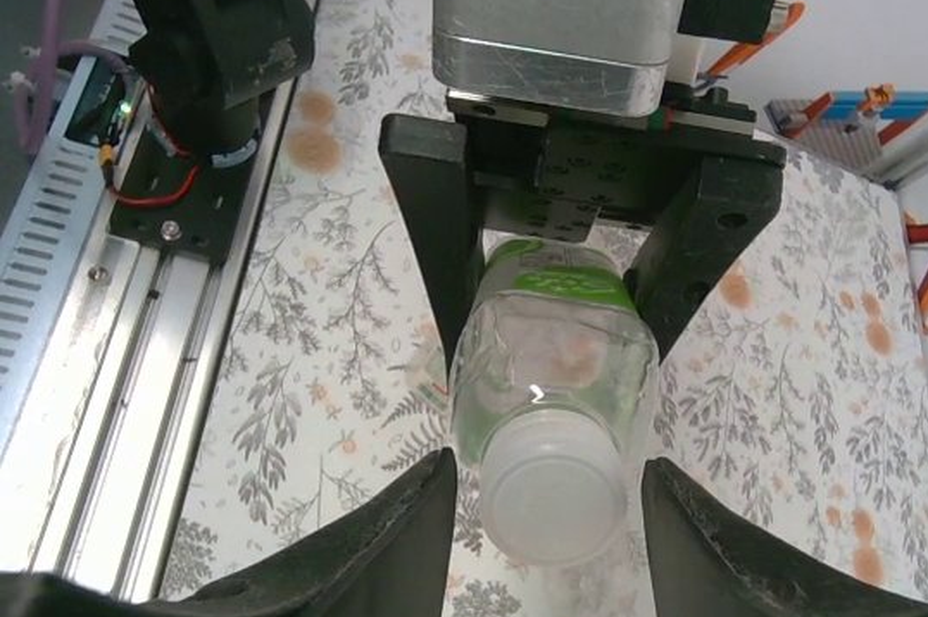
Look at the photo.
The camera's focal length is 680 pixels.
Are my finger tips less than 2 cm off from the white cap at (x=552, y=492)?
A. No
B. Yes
B.
